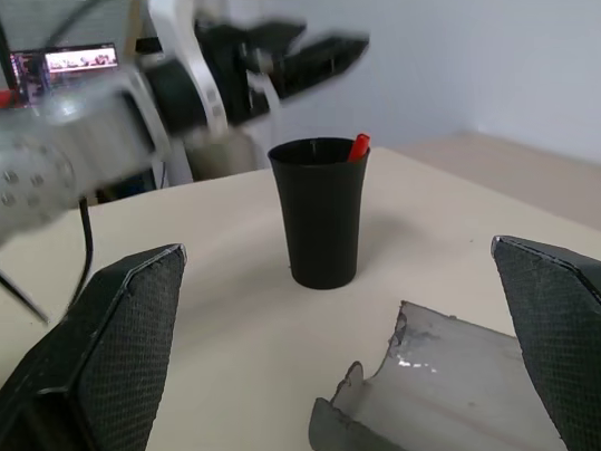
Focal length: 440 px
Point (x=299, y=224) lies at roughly 0.360 m from the camera.
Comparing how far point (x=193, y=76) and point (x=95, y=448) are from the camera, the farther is point (x=193, y=76).
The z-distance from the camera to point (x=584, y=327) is 0.070 m.
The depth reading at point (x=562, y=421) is 0.075 m.
